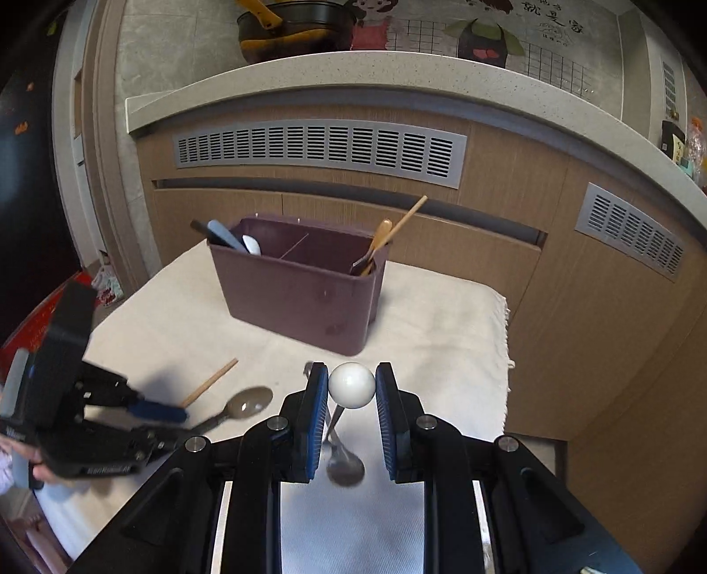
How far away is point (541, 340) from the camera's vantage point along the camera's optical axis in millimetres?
402

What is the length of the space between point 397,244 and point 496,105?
0.256 meters

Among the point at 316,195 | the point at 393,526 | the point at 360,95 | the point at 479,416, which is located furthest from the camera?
the point at 316,195

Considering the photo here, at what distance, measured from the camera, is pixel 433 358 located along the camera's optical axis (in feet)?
0.889

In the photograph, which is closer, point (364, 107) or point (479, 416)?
point (479, 416)

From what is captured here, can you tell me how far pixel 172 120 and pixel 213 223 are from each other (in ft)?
1.372

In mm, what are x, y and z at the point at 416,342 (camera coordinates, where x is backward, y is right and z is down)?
(-292, 70, 60)

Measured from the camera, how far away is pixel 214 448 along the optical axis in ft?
0.202

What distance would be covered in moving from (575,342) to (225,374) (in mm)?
555

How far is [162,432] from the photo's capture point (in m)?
0.157

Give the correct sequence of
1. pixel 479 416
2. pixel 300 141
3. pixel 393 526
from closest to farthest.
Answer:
1. pixel 393 526
2. pixel 479 416
3. pixel 300 141

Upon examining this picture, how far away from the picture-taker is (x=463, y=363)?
0.261 meters

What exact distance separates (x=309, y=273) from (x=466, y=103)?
0.290 m

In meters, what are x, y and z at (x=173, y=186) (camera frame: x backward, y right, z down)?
(-0.524, -0.434, -0.249)

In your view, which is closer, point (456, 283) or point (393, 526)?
point (393, 526)

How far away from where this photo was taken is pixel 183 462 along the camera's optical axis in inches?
1.92

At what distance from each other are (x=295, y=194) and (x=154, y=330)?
1.001 ft

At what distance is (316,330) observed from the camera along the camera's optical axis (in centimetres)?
26.5

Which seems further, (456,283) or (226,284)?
(456,283)

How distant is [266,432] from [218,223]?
253mm

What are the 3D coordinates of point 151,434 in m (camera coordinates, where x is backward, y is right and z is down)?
(-0.144, -0.156, 0.111)

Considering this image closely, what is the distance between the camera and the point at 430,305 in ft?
1.126

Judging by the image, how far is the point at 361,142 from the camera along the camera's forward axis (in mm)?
347
